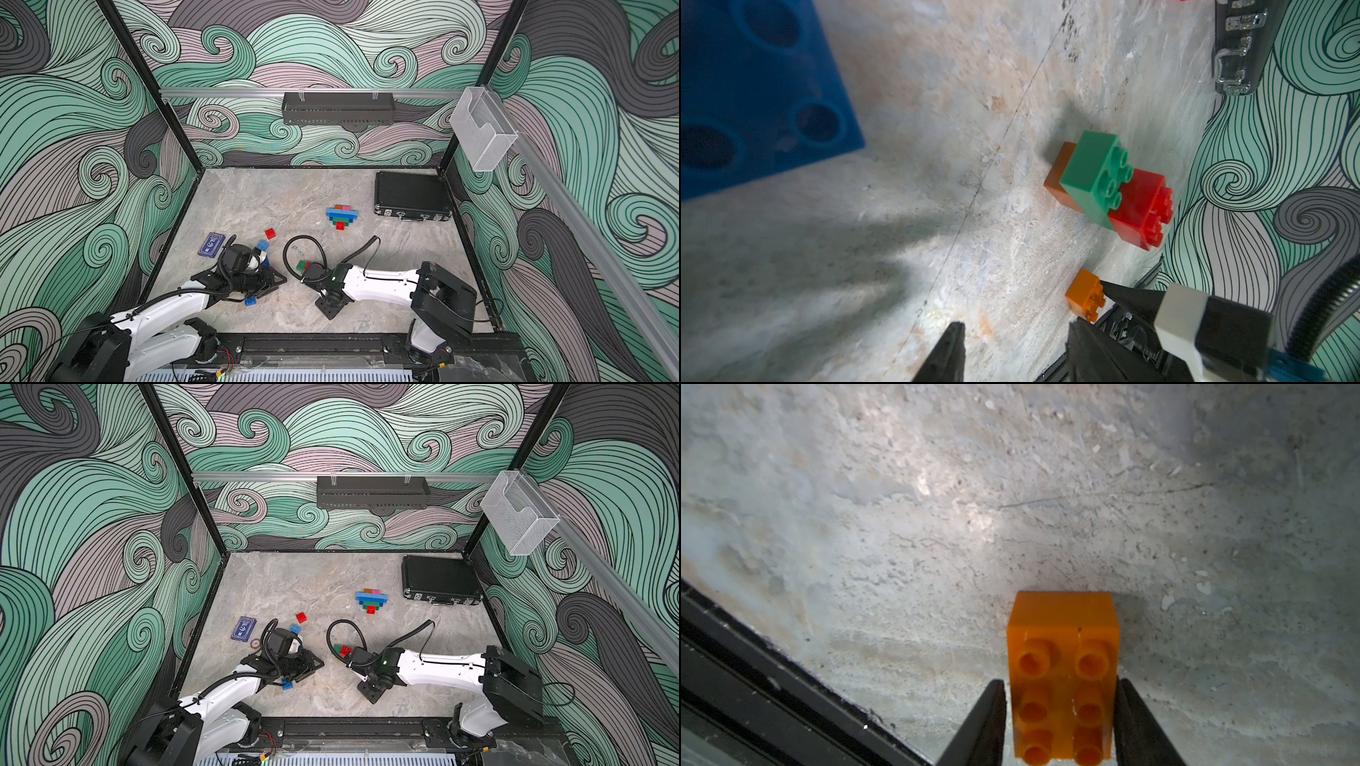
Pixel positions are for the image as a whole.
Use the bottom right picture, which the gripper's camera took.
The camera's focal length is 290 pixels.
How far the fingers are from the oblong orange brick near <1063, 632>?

3 cm

